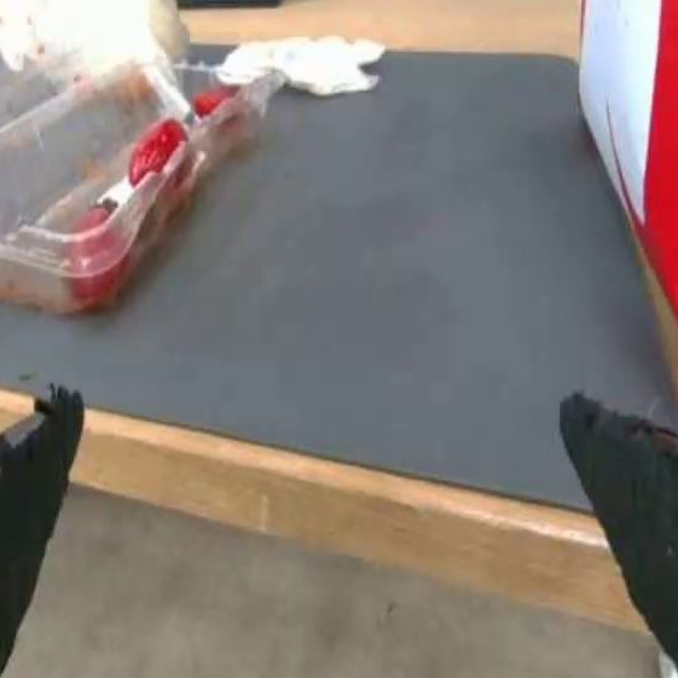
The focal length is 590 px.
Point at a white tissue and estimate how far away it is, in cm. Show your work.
Pixel: (323, 65)
Opposite edges: (230, 54), (363, 70)
Size in the image = √((363 - 230)² + (70 - 54)²) = 134 px
Actual size ≈ 9.7 cm
Depth = focal length × actual size / size in the image = 590 × 9.7 / 134 = 42.7 cm
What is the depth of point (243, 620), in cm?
107.9
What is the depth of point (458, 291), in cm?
25.0
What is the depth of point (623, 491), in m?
0.105
